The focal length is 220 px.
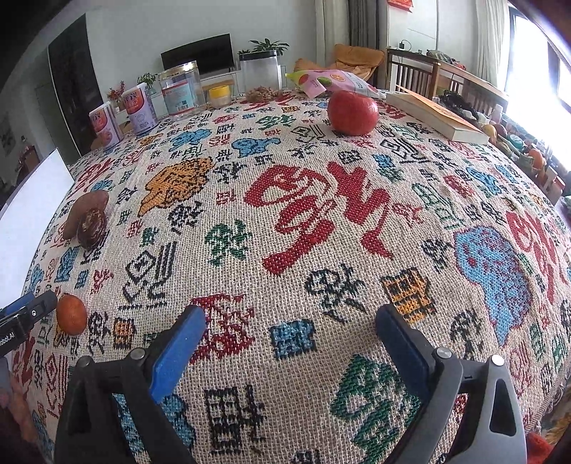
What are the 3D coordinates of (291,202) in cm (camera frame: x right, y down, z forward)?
(0.2, -3.5, 17.6)

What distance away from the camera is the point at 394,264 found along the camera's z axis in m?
0.13

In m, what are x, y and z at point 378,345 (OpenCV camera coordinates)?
(0.048, 0.054, 0.103)

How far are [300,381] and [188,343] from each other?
2.26 inches

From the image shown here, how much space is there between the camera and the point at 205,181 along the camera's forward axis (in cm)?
20.4

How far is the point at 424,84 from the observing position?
1.21 m

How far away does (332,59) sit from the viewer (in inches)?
71.39

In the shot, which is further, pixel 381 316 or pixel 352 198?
pixel 352 198

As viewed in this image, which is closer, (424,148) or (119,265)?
(119,265)

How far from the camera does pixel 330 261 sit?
139 millimetres

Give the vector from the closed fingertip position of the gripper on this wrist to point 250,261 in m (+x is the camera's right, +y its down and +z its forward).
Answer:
(-0.026, -0.026, 0.012)

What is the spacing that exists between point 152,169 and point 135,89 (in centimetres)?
27.8

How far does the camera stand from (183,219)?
174 millimetres

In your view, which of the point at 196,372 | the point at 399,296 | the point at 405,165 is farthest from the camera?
the point at 405,165

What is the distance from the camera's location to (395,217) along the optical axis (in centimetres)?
15.9

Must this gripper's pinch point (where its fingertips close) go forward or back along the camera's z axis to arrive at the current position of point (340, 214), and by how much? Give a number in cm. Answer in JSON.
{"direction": "forward", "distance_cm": 3.5}

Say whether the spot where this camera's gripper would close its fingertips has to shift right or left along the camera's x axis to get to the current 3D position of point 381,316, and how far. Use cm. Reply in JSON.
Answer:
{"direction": "right", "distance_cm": 4.7}

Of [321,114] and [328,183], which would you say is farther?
[321,114]

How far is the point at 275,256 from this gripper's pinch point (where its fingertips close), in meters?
0.03

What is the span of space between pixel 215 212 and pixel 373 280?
13.2cm

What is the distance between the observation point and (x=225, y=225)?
16.5 centimetres

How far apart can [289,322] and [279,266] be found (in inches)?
1.49

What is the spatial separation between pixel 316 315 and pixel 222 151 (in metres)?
0.22

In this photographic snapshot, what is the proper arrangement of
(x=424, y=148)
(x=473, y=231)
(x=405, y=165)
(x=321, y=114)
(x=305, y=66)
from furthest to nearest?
(x=305, y=66) > (x=321, y=114) > (x=424, y=148) > (x=405, y=165) > (x=473, y=231)

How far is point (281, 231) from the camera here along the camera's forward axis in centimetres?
15.7

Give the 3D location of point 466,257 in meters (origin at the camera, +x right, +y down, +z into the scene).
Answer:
(0.139, 0.009, 0.130)

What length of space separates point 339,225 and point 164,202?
0.552 feet
